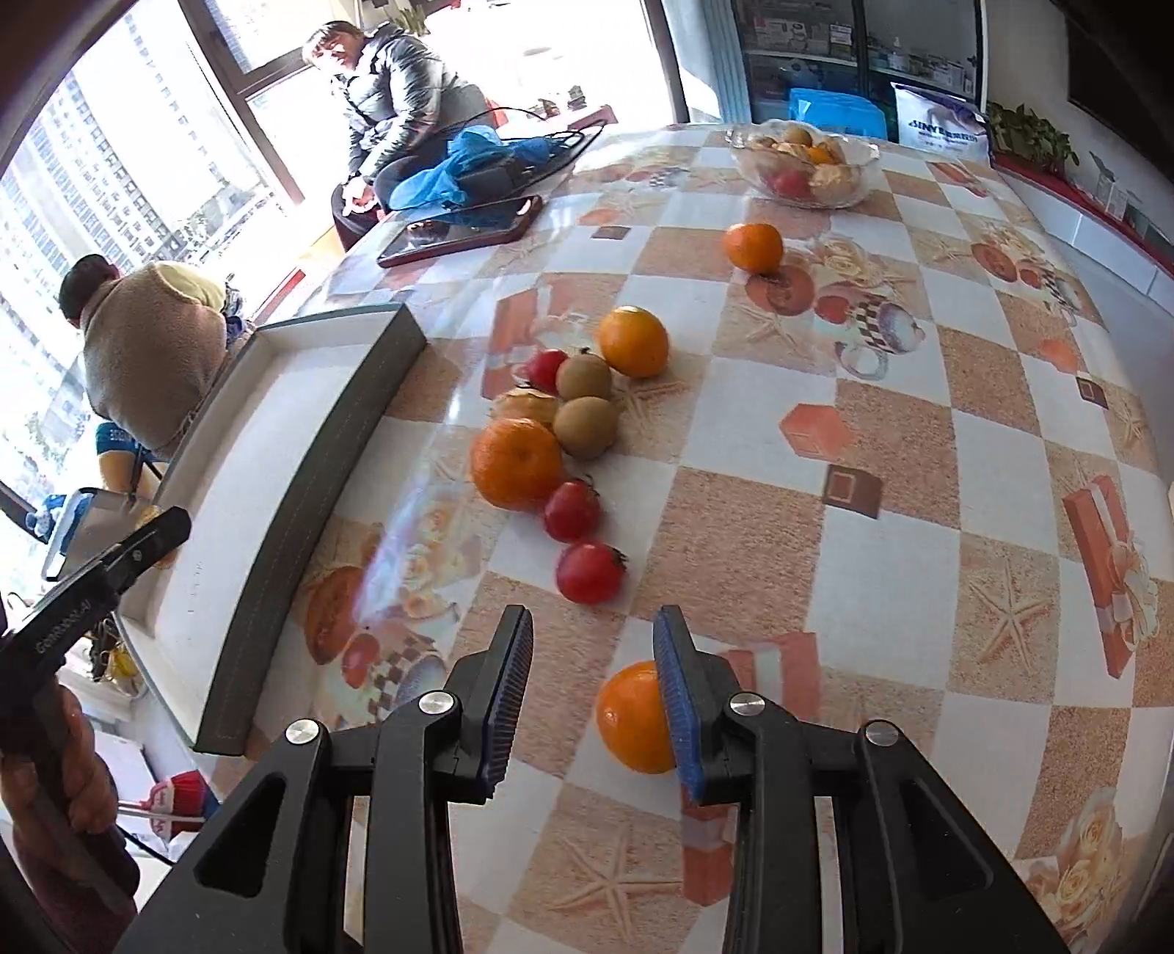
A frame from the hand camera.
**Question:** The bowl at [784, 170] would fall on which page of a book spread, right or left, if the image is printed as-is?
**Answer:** right

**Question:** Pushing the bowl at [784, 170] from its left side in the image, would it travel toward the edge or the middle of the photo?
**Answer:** the edge

